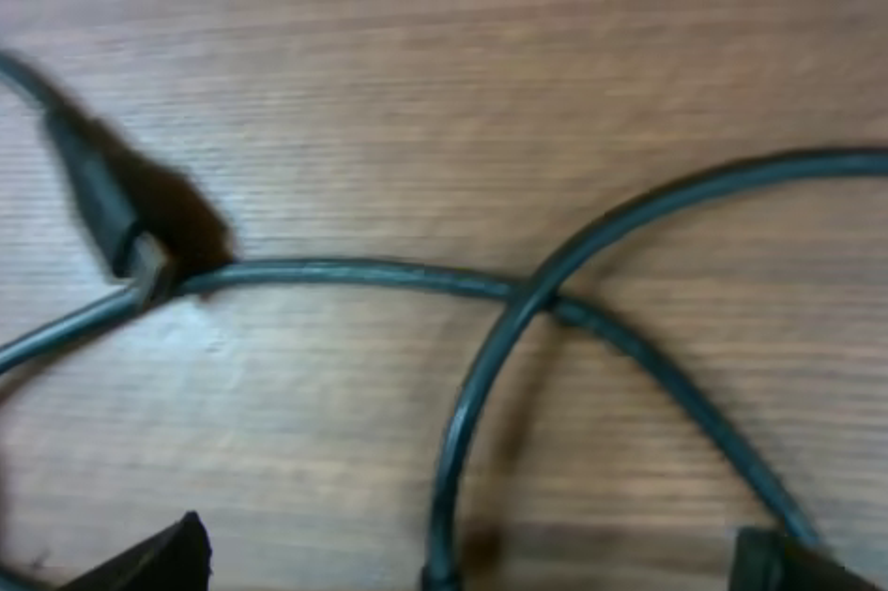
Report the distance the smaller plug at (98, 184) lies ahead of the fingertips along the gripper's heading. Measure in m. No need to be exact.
0.06 meters
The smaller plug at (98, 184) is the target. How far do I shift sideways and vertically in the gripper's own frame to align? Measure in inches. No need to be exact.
3 inches to the left, 2 inches up
